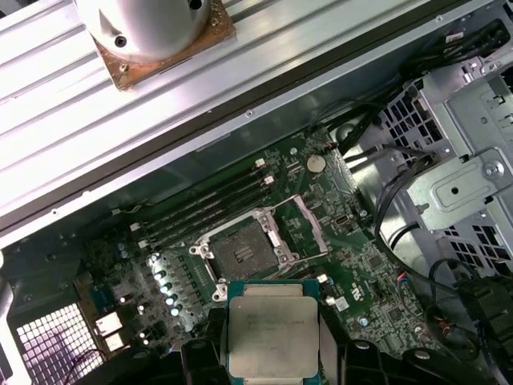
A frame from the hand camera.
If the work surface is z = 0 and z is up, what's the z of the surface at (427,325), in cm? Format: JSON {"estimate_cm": 1.7}
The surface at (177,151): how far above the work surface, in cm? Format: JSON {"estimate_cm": 16.2}
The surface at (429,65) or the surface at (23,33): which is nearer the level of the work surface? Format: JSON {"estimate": "surface at (23,33)"}
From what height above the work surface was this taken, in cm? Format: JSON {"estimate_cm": 35.9}
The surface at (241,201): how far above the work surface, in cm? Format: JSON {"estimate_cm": 1.5}
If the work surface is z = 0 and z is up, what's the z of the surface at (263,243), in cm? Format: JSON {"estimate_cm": 1.6}
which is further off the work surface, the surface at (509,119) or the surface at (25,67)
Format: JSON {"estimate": "surface at (509,119)"}
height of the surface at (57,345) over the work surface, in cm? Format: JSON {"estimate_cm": 9.3}
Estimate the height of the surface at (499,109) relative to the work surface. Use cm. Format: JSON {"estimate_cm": 9.7}
